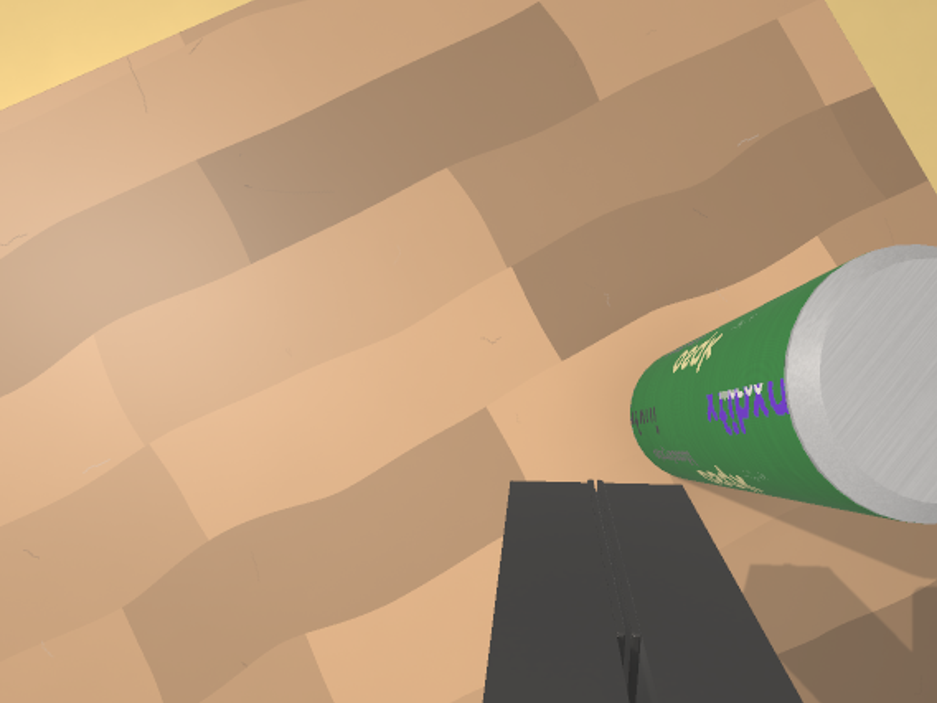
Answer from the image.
<question>How far must the arm move sideways so the gripper is aligned with the can? Tell me briefly.</question>
<answer>Close to 49 mm to the right.</answer>
<question>How far must the arm move sideways so the gripper is aligned with pixel (25, 651)? Tell me briefly.</question>
<answer>Close to 200 mm to the left.</answer>
<question>How far must the arm move sideways so the gripper is aligned with pixel (505, 177)? Tell me briefly.</question>
<answer>Close to 24 mm to the left.</answer>
<question>How far must the arm move sideways so the gripper is aligned with pixel (281, 403)? Tell me briefly.</question>
<answer>Close to 111 mm to the left.</answer>
<question>how far ahead of the gripper tips is the can along its axis
Tell me briefly.</question>
<answer>The can: 11 mm.</answer>
<question>tcp to pixel (281, 403) along the approach axis, how far
Tell me briefly.</question>
<answer>That'd be 127 mm.</answer>
<question>Along the approach axis only, how far from the fingertips to pixel (505, 177)? Tell me briefly.</question>
<answer>Approximately 167 mm.</answer>
